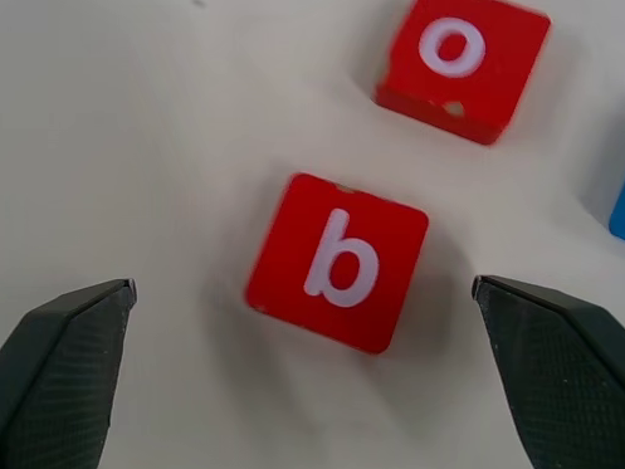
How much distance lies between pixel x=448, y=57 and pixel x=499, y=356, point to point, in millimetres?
64

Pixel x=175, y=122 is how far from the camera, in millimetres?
127

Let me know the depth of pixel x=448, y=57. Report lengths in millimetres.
111

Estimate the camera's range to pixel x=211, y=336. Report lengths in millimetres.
114

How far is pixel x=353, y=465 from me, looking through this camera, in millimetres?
106

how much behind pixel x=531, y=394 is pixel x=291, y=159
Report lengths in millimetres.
40

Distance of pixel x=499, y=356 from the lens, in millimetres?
92

